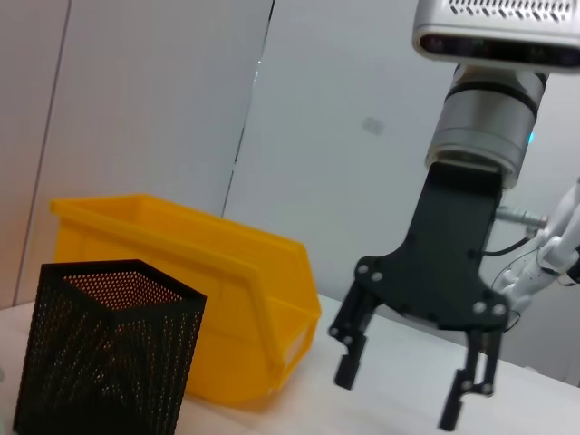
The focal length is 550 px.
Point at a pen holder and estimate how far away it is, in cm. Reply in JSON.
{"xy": [108, 354], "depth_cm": 29.9}
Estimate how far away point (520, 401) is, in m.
0.611
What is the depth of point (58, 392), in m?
0.320
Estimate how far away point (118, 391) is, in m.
0.314
